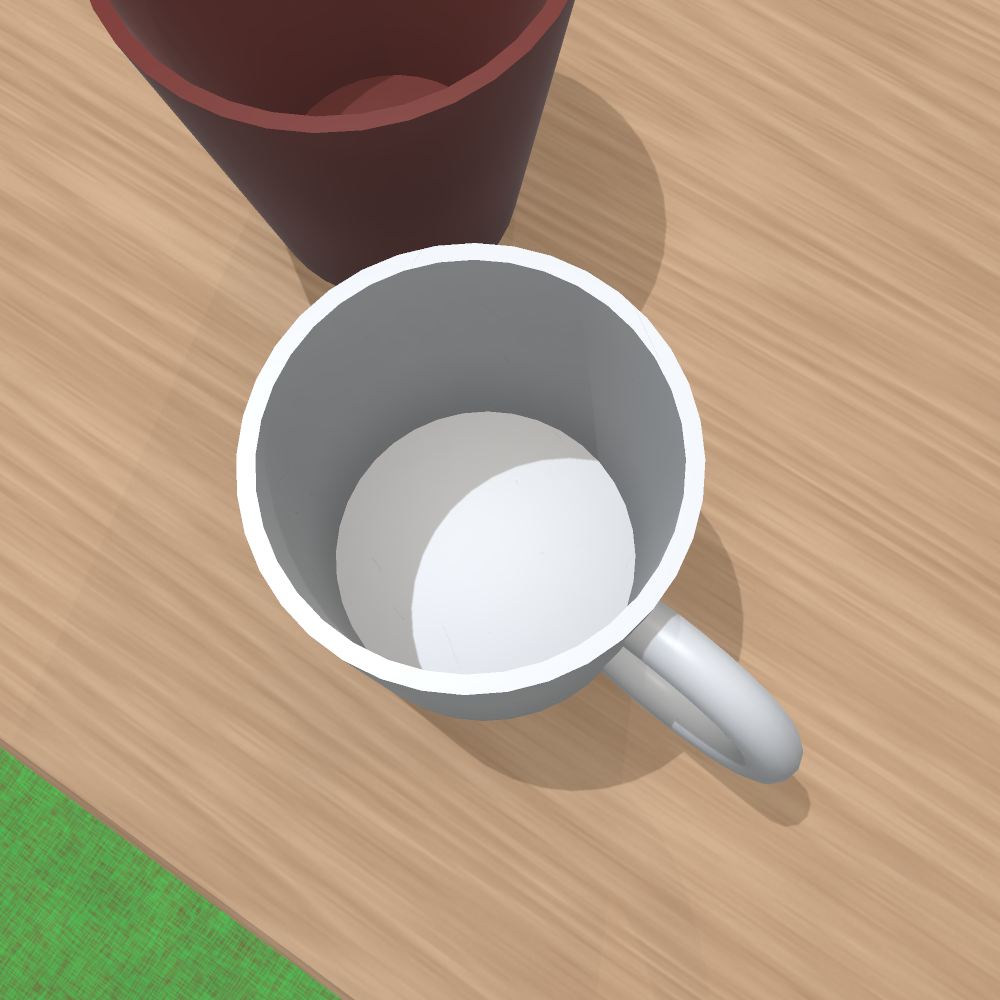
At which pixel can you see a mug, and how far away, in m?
(494, 497), 0.249 m

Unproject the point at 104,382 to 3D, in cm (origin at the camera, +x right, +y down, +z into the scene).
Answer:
(-9.5, -2.8, 26.2)

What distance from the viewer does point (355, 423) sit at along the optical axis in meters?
0.224

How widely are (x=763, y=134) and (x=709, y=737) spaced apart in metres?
0.154

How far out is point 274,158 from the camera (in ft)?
0.616

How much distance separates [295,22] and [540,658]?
15.5 cm

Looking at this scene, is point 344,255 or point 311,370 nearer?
point 311,370

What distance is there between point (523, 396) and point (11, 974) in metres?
1.062

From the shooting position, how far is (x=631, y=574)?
24.4 cm

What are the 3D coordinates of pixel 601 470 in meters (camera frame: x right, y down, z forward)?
(0.023, -0.007, 0.250)

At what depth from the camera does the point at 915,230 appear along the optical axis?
268 mm

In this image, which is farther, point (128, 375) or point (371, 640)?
point (128, 375)

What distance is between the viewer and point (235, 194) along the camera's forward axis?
0.897 feet

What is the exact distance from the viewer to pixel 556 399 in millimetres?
234

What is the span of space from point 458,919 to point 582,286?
0.446ft

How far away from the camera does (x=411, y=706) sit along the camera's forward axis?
242 mm

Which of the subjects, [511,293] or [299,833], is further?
[299,833]

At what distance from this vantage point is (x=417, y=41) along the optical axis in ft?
0.870
